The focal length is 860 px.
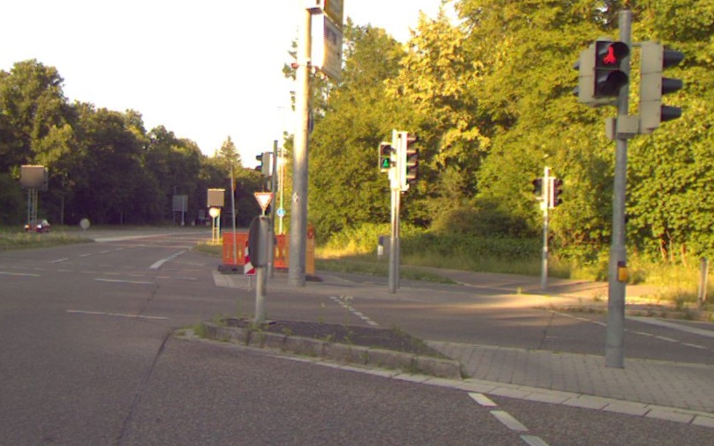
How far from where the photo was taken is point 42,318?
1005 cm

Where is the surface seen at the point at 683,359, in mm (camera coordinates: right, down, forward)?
(3310, 1356, 9695)

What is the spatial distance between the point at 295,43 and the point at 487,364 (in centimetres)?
1298

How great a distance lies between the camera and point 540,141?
3762 cm

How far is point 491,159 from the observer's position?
143 ft

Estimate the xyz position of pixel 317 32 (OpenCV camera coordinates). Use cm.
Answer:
(-92, -410, 1947)

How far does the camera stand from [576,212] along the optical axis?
113ft

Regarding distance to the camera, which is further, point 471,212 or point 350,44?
point 350,44

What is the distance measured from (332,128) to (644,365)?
40.3m

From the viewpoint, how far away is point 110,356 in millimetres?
7639

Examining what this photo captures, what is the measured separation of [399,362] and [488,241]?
2708 centimetres

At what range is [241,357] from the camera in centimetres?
809

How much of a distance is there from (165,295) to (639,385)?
827 cm

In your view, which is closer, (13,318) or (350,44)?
(13,318)

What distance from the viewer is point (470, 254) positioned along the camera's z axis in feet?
116

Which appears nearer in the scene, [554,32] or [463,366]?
[463,366]

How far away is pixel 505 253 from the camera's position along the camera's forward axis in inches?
1358

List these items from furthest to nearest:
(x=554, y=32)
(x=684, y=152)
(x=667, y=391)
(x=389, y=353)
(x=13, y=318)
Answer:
(x=554, y=32), (x=684, y=152), (x=13, y=318), (x=389, y=353), (x=667, y=391)

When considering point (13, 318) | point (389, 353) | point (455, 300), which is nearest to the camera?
point (389, 353)

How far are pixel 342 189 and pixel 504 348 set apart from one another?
37.4 metres

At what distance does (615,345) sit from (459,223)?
3217 cm

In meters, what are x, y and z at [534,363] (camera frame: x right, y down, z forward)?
(1.67, 1.30, 8.83)

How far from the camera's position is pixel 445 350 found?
926 cm
